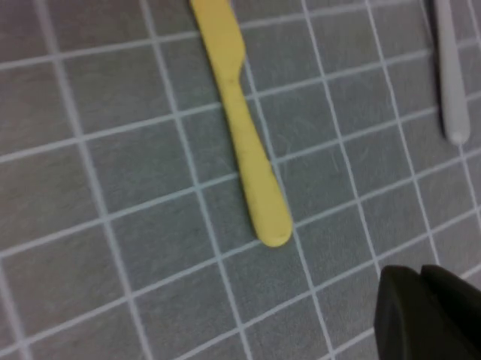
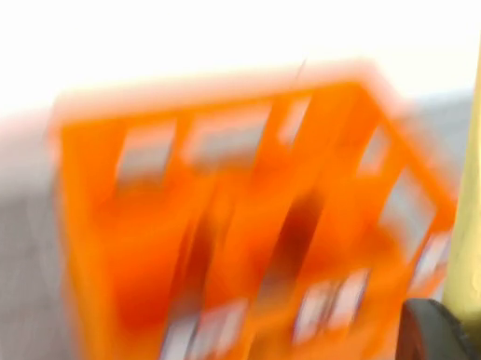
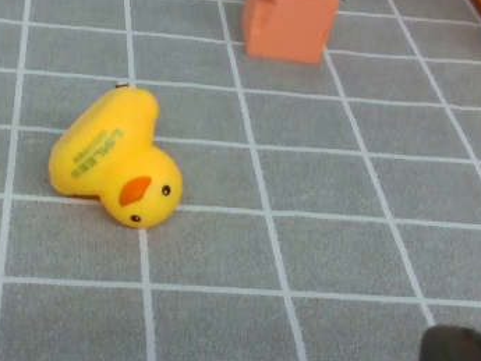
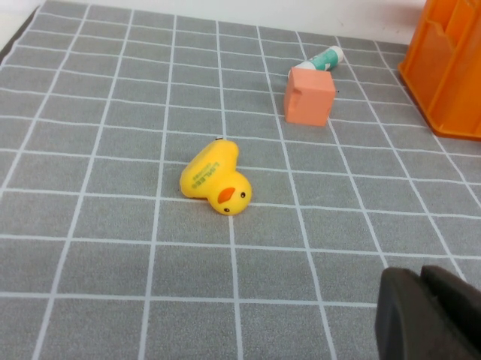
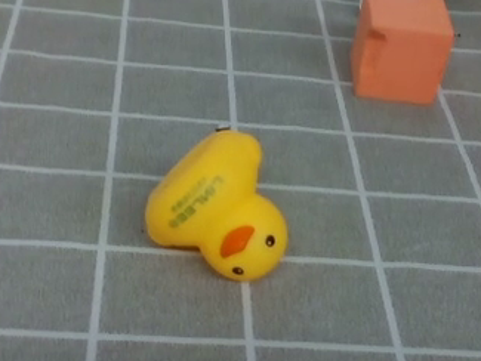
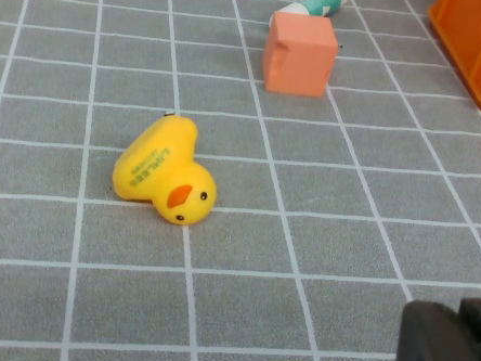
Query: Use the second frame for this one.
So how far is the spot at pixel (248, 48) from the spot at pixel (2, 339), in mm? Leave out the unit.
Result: 282
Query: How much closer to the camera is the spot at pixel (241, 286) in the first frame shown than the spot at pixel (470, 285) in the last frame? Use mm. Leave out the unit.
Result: 66
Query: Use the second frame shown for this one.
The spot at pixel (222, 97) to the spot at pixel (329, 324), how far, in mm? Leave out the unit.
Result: 167
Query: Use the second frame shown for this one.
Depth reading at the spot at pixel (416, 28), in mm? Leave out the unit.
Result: 524
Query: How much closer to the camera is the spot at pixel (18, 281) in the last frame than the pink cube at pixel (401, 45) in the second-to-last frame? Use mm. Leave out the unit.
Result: 124
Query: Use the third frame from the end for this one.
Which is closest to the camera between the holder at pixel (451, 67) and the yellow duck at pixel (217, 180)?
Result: yellow duck
